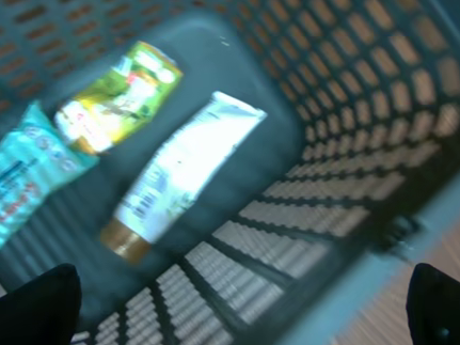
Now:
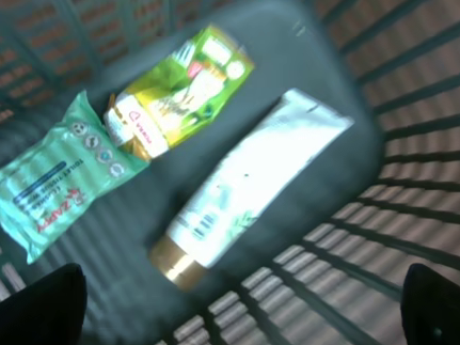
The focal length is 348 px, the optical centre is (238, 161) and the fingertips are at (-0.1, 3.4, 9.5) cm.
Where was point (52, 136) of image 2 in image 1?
[10, 139]
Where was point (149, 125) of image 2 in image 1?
[93, 125]
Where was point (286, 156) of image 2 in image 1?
[213, 143]
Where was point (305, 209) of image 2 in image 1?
[237, 191]
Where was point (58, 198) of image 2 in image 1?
[17, 192]
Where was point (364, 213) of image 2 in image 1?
[288, 187]
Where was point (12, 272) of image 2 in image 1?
out of view
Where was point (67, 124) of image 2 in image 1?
[22, 129]
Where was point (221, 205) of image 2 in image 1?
[159, 188]
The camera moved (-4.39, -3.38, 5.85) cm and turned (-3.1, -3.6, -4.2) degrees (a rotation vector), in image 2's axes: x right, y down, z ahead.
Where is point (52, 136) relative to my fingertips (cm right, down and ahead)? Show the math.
Same point in image 1: (10, 139)
Lens distortion: small
With the camera's turn undone = (10, 139) rotated by (3.1, 3.6, 4.2) degrees = (42, 106)
Shift in y = 106 - 136 = -30 px
Pixels from centre = 106 - 161 = -55 px
Depth = (focal length * move down - pixels from centre * move ahead) / shift = (348 * (-3.38) - (-55) * 5.85) / (-30) = (-1176.24 - (-321.75)) / (-30) = -854.49 / (-30) = 28.5 cm
Right of the camera = (x - centre x) * depth / focal length = (52 - 238) * 28.5 / 348 = -15.2 cm
Down from the camera = (y - centre y) * depth / focal length = (136 - 161) * 28.5 / 348 = -2.0 cm
Offset = (right, down, depth) - fingertips = (-15.2, -2.0, 28.5) - (-0.1, 3.4, 9.5) = (-15.1, -5.4, 19.0) cm
Between the fingers? no
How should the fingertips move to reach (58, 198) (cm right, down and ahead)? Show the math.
Same point in image 1: (17, 192)
Lens distortion: small
With the camera's turn undone = (17, 192) rotated by (3.1, 3.6, 4.2) degrees = (46, 157)
Shift in y = 157 - 198 = -41 px
Pixels from centre = 157 - 161 = -4 px
Depth = (focal length * move down - pixels from centre * move ahead) / shift = (348 * (-3.38) - (-4) * 5.85) / (-41) = (-1176.24 - (-23.4)) / (-41) = -1152.84 / (-41) = 28.1 cm
Right of the camera ≈ -14.7 cm
Down from the camera ≈ 3.0 cm
Offset = (right, down, depth) - fingertips = (-14.7, 3.0, 28.1) - (-0.1, 3.4, 9.5) = (-14.6, -0.4, 18.6) cm
Between the fingers? no
